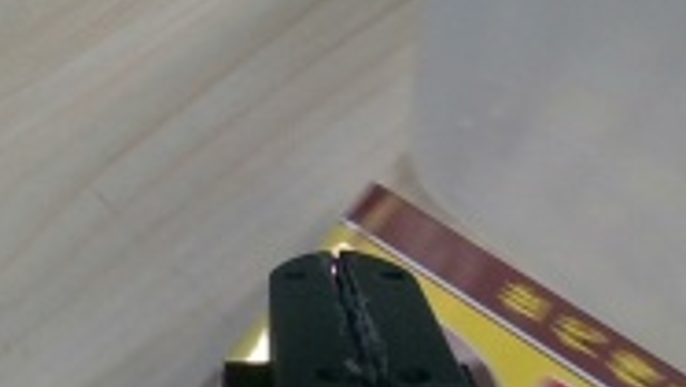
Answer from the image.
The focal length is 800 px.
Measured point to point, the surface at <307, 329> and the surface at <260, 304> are 3.3 inches apart.
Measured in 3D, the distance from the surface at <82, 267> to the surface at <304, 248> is 2.0 inches.
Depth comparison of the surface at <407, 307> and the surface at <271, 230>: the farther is the surface at <271, 230>.
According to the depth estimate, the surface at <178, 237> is 7.1 inches from the camera.
